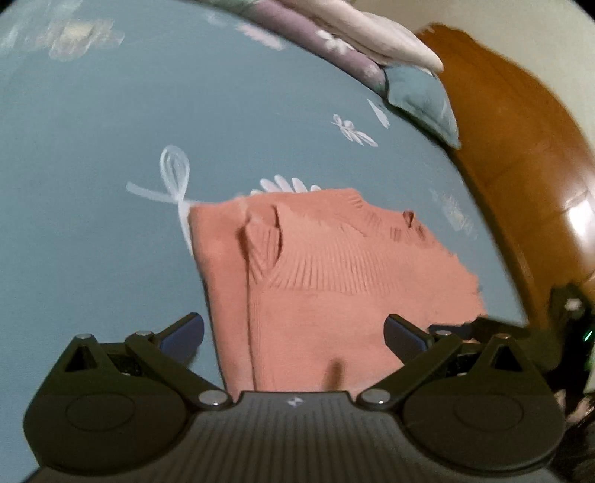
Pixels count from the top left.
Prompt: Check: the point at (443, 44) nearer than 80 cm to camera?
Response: no

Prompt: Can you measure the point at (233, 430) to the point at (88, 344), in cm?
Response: about 6.3 cm

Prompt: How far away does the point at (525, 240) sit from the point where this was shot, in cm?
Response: about 73.6 cm

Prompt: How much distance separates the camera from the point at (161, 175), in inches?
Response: about 8.0 in

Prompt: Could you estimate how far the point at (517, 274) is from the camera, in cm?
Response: about 73.0 cm

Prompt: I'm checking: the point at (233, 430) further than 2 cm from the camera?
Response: yes

